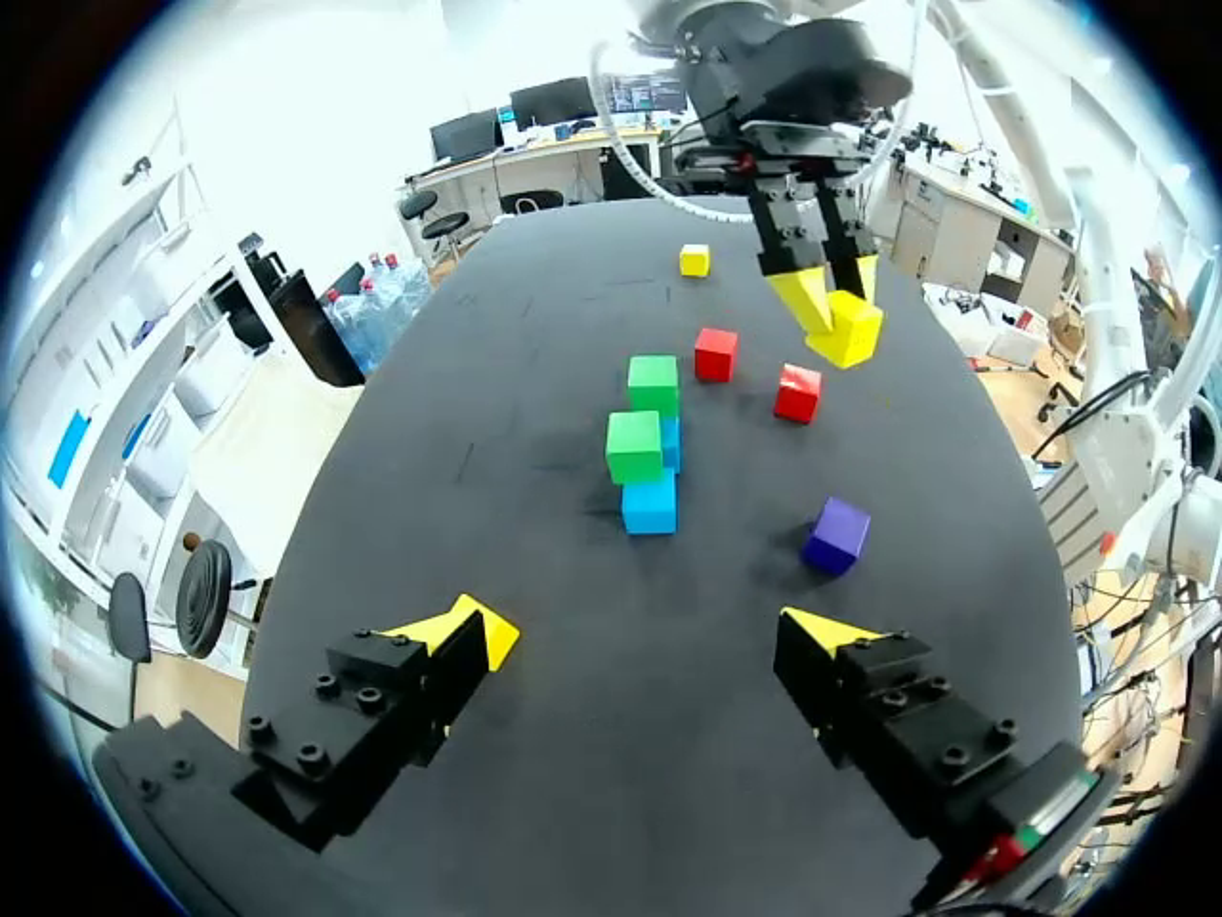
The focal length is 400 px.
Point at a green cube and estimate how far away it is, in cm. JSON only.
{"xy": [634, 430], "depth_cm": 22.3}
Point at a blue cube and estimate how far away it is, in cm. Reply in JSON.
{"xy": [646, 505], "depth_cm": 22.8}
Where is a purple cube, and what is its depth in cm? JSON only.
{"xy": [833, 545], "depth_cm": 19.9}
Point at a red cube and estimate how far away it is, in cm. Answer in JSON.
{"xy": [715, 344], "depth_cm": 30.8}
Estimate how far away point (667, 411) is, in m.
0.26
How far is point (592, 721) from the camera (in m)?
0.18
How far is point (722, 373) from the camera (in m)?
0.32
